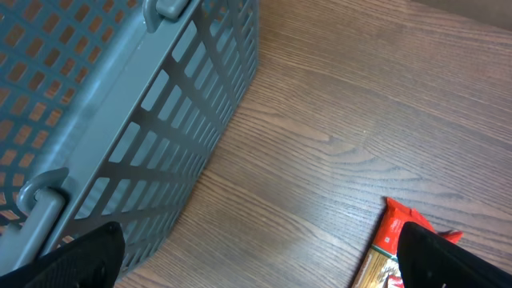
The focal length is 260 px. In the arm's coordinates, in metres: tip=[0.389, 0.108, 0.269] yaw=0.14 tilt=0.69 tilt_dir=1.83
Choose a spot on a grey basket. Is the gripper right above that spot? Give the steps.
Grey basket: at (122, 94)
Where the gripper would land: (275, 214)
Gap right in the image ≈ -0.060 m
Gap up in the image ≈ 0.059 m
Image right, in the arm's axes = (cos(yaw), sin(yaw)) = (cos(0.14), sin(0.14)) = (0.990, 0.140)
Image up, in the arm's axes = (-sin(yaw), cos(yaw)) = (-0.140, 0.990)
Move = gap right × image right + gap up × image up = -0.060 × (0.990, 0.140) + 0.059 × (-0.140, 0.990) = (-0.068, 0.050) m
New position = tip + move = (0.389, 0.108) + (-0.068, 0.050) = (0.321, 0.158) m
Distance to move = √((-0.068)² + 0.050²) = 0.084 m
Lined up (within 0.02 m)? 0.084 ≥ 0.02, so no
